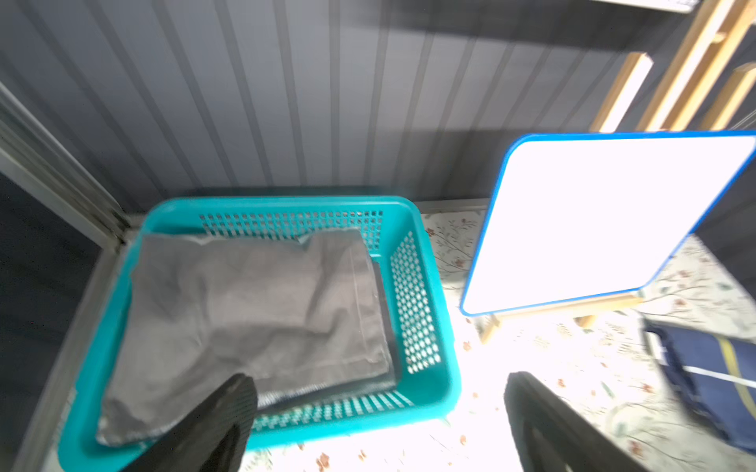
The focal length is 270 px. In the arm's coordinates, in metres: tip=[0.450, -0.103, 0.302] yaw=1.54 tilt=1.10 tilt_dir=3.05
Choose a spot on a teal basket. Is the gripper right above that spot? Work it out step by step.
Teal basket: at (423, 397)
Where the gripper would land: (355, 418)
Offset right in the picture ~ 0.073 m
Offset up in the picture ~ 0.019 m
Picture right, in the arm's axes = (cos(yaw), sin(yaw)) = (cos(1.54), sin(1.54)) = (0.031, 1.000)
Picture up, in the arm's axes = (-sin(yaw), cos(yaw)) = (-1.000, 0.031)
Move = offset right * picture right + offset up * picture up = 0.073 * (0.031, 1.000) + 0.019 * (-1.000, 0.031) = (-0.017, 0.074) m
Goal = tip + move = (0.450, -0.103) + (-0.017, 0.074) = (0.433, -0.029) m
Distance to move = sqrt((-0.017)**2 + 0.074**2) = 0.076 m
Lined up (within 0.02 m)? 0.076 >= 0.02, so no
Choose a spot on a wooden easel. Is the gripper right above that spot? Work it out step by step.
Wooden easel: at (681, 100)
Where the gripper would land: (355, 418)
Offset right in the picture ~ 0.276 m
Offset up in the picture ~ 0.214 m
Picture right, in the arm's axes = (cos(yaw), sin(yaw)) = (cos(1.54), sin(1.54)) = (0.031, 1.000)
Picture up, in the arm's axes = (-sin(yaw), cos(yaw)) = (-1.000, 0.031)
Move = offset right * picture right + offset up * picture up = 0.276 * (0.031, 1.000) + 0.214 * (-1.000, 0.031) = (-0.205, 0.283) m
Goal = tip + move = (0.450, -0.103) + (-0.205, 0.283) = (0.245, 0.180) m
Distance to move = sqrt((-0.205)**2 + 0.283**2) = 0.349 m
Lined up (within 0.02 m)? 0.349 >= 0.02, so no
